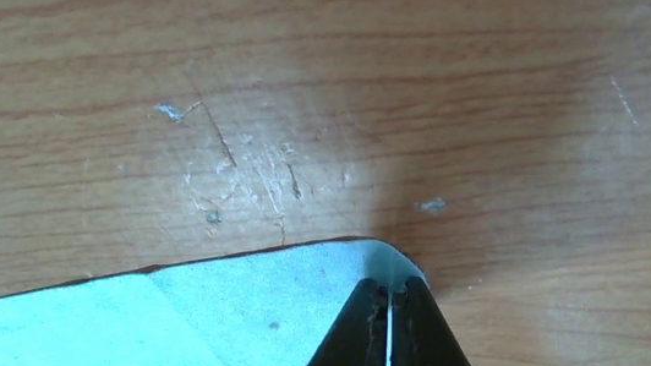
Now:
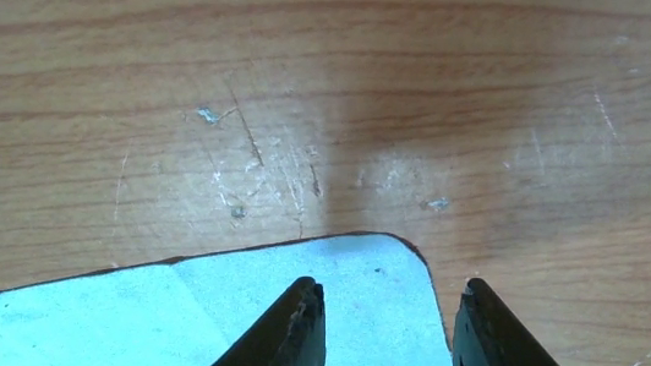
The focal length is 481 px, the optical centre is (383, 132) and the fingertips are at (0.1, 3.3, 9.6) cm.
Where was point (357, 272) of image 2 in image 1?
[347, 280]
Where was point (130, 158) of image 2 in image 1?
[92, 161]
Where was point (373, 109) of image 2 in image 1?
[354, 100]
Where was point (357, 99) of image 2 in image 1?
[335, 89]
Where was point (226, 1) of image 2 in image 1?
out of view
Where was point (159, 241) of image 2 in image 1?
[133, 249]
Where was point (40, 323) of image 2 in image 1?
[20, 335]
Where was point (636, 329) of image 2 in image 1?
out of view
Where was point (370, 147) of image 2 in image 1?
[353, 143]
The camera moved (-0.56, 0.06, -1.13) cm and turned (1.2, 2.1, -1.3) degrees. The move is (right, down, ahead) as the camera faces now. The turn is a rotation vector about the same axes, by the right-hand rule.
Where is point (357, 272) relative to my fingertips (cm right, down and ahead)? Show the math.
Same point in image 1: (347, 280)
Lens distortion: small
Without the rotation = (347, 280) rotated by (-1.2, -2.1, 1.3) degrees = (325, 291)
Shift in x = 325 - 357 = -32 px
Pixels from centre = 325 - 383 = -58 px
Depth = (focal length · move right - pixels from centre · move ahead) / shift = (481 · (-0.56) - (-58) · (-1.13)) / (-32) = (-269.36 - 65.54) / (-32) = -334.9 / (-32) = 10.5 cm
Right of the camera = (x - centre x) · depth / focal length = (357 - 383) · 10.5 / 481 = -0.6 cm
Down from the camera = (y - centre y) · depth / focal length = (272 - 132) · 10.5 / 481 = 3.1 cm
Offset = (right, down, depth) - fingertips = (-0.6, 3.1, 10.5) - (0.1, 3.3, 9.6) = (-0.7, -0.2, 0.9) cm
Between the fingers? maybe
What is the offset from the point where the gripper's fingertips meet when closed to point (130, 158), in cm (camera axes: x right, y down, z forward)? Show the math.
Same point in image 1: (92, 161)
Lens distortion: small
Without the rotation = (92, 161) rotated by (-1.2, -2.1, 1.3) degrees = (66, 165)
Shift in x = 66 - 130 = -64 px
Pixels from centre = 66 - 383 = -317 px
Depth = (focal length · move right - pixels from centre · move ahead) / shift = (481 · (-0.56) - (-317) · (-1.13)) / (-64) = (-269.36 - 358.21) / (-64) = -627.57 / (-64) = 9.8 cm
Right of the camera = (x - centre x) · depth / focal length = (130 - 383) · 9.8 / 481 = -5.2 cm
Down from the camera = (y - centre y) · depth / focal length = (158 - 132) · 9.8 / 481 = 0.5 cm
Offset = (right, down, depth) - fingertips = (-5.2, 0.5, 9.8) - (0.1, 3.3, 9.6) = (-5.3, -2.8, 0.2) cm
Between the fingers? no
